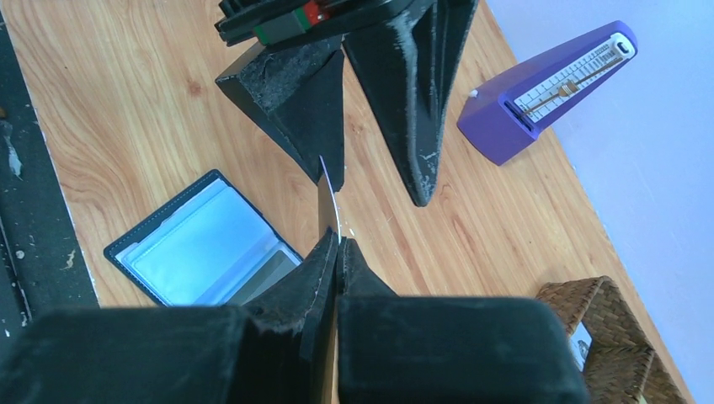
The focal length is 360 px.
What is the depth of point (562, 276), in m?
0.518
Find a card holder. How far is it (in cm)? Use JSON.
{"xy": [192, 254], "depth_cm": 26.9}
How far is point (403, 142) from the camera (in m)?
0.129
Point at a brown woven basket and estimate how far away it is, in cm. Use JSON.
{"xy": [626, 374], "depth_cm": 41.4}
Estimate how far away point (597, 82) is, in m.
0.414
